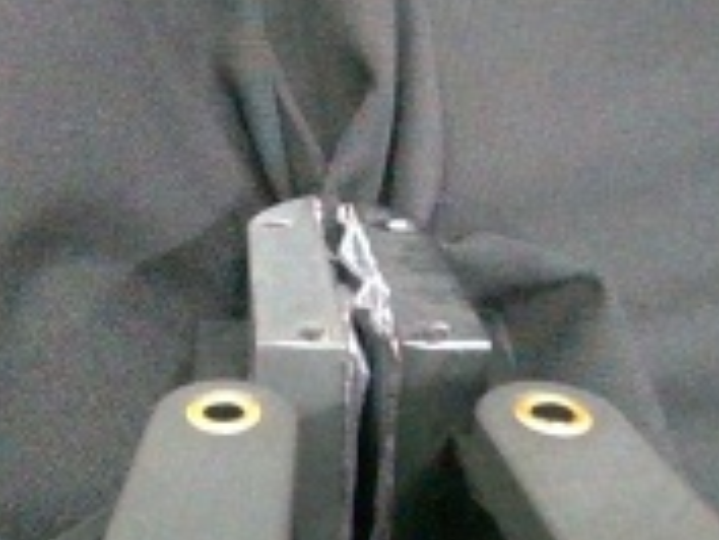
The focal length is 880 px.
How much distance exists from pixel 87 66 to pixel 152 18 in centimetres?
1.7

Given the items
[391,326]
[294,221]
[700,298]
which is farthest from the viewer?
[700,298]

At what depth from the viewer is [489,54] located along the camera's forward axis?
171 millimetres

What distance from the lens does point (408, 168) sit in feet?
0.495

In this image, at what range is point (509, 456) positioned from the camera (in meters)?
0.073

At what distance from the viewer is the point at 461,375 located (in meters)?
0.084

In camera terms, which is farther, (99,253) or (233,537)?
(99,253)

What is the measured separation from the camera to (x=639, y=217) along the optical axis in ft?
0.552

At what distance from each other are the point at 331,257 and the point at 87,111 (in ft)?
0.176

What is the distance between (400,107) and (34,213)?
6.5 cm

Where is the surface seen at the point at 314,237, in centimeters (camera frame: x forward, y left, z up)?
(11.0, 0.6, 0.4)

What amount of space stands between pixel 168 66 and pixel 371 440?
0.278 ft

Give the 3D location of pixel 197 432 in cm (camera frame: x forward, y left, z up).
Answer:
(7.3, 1.4, -1.4)

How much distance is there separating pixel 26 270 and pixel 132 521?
70mm

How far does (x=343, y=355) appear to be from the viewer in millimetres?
84

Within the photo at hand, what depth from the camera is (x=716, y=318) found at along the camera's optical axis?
0.532ft

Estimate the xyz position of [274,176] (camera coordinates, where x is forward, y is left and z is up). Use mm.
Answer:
(146, 15, 16)

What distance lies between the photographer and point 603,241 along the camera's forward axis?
0.535 feet

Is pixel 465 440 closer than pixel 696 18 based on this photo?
Yes

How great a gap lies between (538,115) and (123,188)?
0.260 feet

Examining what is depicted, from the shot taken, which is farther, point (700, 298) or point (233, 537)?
point (700, 298)

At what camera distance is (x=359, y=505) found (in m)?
0.090

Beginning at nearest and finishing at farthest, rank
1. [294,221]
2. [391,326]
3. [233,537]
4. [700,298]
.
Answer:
[233,537], [391,326], [294,221], [700,298]
